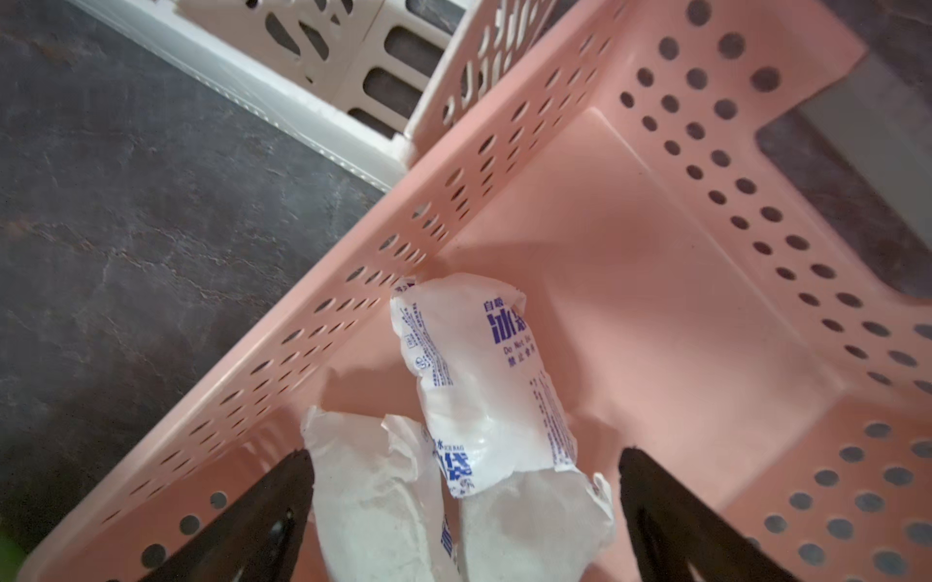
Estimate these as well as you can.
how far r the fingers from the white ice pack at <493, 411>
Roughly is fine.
4 centimetres
